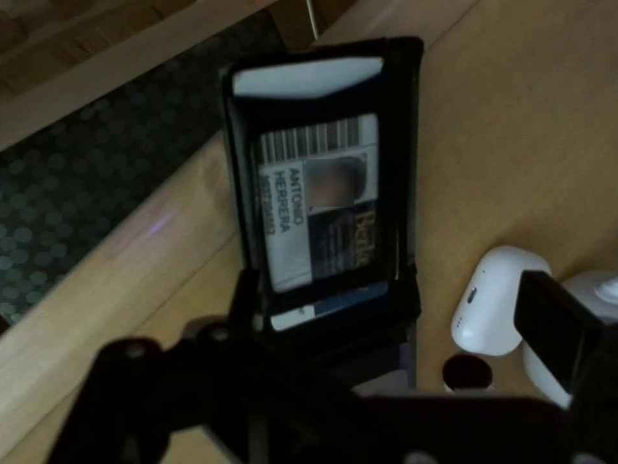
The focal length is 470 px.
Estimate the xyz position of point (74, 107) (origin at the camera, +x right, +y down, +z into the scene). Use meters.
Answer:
(-0.216, -0.115, 0.430)

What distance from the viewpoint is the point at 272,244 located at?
18.4 centimetres

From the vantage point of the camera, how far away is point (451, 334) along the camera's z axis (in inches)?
10.80

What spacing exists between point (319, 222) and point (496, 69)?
11.4 centimetres

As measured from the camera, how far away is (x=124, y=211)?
1.501 ft

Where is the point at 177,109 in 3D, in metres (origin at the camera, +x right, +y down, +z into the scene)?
(-0.131, -0.121, 0.467)

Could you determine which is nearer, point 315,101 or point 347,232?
point 315,101

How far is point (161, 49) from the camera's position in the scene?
46.8 centimetres

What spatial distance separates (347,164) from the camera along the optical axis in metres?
0.182

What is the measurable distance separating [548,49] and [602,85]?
48 millimetres

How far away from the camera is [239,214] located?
0.179m

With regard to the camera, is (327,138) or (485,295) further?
(485,295)

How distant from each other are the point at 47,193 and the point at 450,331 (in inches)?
14.40

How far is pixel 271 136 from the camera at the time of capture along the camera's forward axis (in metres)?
0.165

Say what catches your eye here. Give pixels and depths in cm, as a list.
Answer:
- white earbud case (495, 303): 25.2 cm
- dark-capped bottle (466, 372): 26.9 cm
- phone cover (327, 310): 20.6 cm
- chair seat (77, 155): 43.2 cm

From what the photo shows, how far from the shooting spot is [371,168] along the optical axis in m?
0.188

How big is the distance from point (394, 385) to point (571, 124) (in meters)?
0.167

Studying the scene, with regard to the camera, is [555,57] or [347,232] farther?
[555,57]
